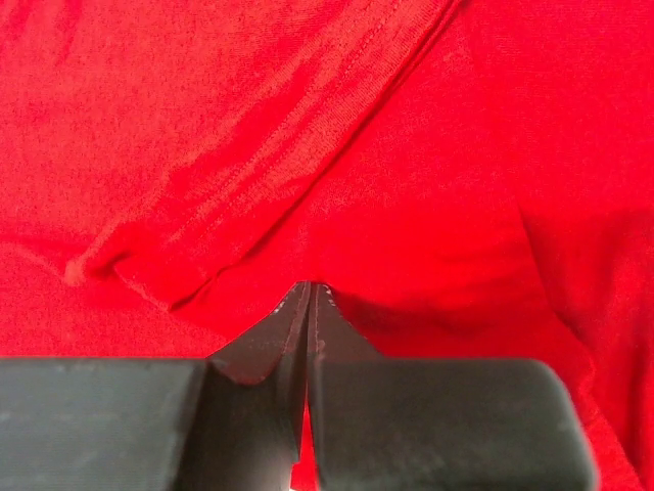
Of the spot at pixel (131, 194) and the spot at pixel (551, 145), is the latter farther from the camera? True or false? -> false
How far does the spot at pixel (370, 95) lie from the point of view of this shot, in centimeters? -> 12.4 cm
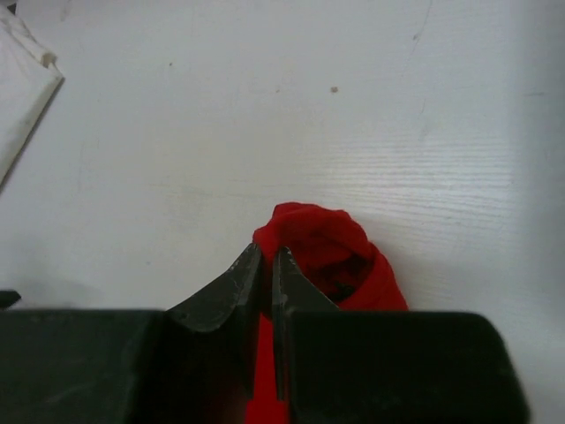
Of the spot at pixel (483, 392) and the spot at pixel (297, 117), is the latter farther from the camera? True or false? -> true
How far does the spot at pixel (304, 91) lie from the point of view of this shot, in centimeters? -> 31.4 cm
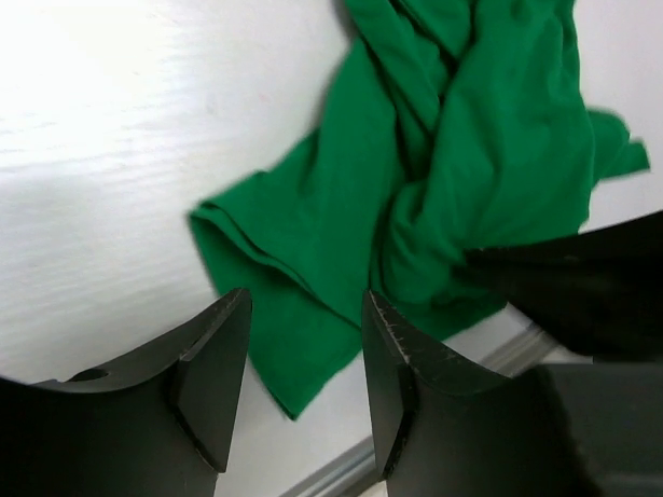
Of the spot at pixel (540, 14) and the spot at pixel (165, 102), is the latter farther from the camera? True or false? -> false
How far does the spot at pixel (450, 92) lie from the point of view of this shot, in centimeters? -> 22.8 cm
